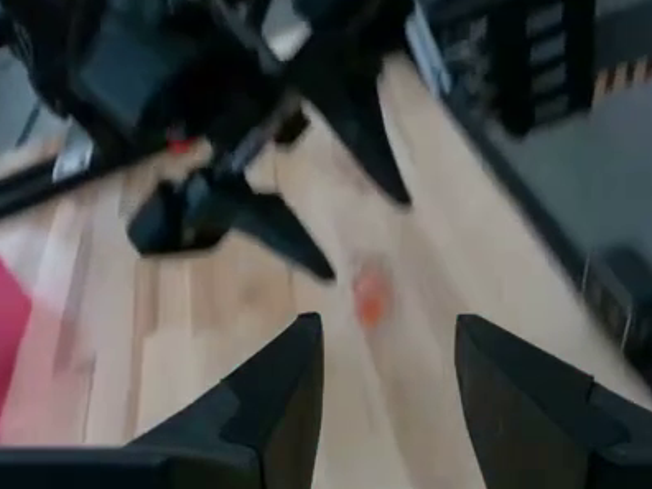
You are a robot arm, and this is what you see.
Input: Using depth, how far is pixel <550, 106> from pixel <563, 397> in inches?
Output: 27.8 inches
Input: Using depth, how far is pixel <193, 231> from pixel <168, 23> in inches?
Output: 4.5 inches
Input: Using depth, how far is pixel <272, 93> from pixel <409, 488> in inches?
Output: 8.8 inches
